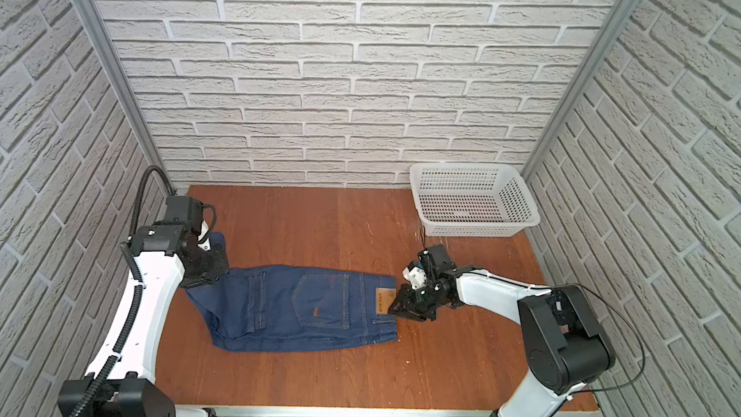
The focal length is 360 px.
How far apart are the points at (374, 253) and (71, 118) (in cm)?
82.5
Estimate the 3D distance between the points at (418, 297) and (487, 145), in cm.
60.2
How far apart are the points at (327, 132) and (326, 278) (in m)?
0.444
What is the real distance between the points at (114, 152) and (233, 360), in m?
0.619
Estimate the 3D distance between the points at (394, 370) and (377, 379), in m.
0.048
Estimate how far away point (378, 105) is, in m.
1.043
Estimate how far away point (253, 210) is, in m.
1.203
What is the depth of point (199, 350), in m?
0.890
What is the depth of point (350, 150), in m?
1.164
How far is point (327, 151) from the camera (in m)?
1.163
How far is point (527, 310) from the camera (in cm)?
51.7
